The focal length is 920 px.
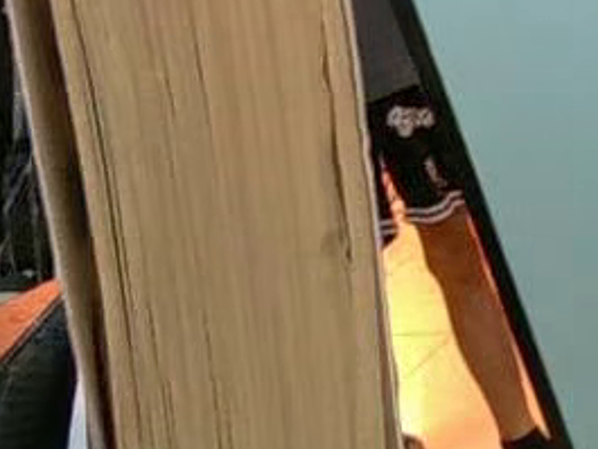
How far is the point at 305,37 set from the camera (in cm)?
9.1

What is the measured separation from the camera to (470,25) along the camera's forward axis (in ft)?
2.78

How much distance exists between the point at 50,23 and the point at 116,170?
0.02m

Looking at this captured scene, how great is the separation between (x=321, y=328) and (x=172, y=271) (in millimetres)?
17

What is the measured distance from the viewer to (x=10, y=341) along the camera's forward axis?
9.2 cm

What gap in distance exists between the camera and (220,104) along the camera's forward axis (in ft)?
0.29

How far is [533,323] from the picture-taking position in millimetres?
910

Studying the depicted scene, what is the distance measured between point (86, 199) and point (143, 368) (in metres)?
0.02

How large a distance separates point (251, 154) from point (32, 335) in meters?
0.03

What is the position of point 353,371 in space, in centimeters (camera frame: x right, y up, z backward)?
(0.6, -1.5, -9.5)

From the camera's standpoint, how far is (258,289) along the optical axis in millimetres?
90

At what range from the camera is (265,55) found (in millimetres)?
90

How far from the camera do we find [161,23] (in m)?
0.09

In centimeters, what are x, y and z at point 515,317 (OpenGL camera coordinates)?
(21.7, -9.1, -92.0)

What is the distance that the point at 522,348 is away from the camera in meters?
0.93

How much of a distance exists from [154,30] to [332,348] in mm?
36

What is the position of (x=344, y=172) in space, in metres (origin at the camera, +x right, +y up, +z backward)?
(0.005, 0.005, -0.092)
